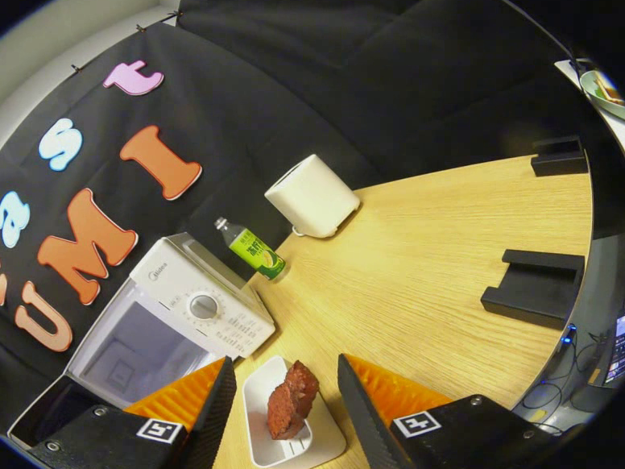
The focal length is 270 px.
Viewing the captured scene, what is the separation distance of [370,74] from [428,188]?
552 millimetres

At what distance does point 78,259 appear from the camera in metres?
0.611

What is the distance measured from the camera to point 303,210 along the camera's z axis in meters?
0.507

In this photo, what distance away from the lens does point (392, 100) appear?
0.688m

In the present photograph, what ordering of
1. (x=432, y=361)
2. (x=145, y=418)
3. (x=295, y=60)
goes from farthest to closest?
1. (x=295, y=60)
2. (x=432, y=361)
3. (x=145, y=418)

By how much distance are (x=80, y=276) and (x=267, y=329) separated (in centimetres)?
77.6

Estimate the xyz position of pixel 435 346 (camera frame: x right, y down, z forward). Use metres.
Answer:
(0.108, 0.105, 0.181)

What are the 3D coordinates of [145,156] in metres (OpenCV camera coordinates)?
(-0.555, -0.311, 0.701)

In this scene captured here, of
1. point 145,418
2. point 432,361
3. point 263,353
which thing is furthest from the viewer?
point 263,353

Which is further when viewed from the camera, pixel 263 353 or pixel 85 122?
pixel 85 122

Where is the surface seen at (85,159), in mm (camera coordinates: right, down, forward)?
(-791, -322, 612)

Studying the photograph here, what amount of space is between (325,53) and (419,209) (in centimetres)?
70.3

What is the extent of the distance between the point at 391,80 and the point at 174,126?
2.424 ft

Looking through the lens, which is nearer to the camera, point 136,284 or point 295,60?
point 136,284

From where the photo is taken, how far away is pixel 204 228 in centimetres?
78.4

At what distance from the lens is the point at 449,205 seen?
312 mm

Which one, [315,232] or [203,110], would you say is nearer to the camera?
[315,232]

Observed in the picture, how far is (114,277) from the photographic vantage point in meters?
0.670

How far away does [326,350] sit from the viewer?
11.04 inches

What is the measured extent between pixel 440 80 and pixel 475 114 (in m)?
0.144

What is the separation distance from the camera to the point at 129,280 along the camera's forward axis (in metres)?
0.318

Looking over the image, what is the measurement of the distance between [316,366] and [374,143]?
84.8 cm

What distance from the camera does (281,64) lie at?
76.7 centimetres
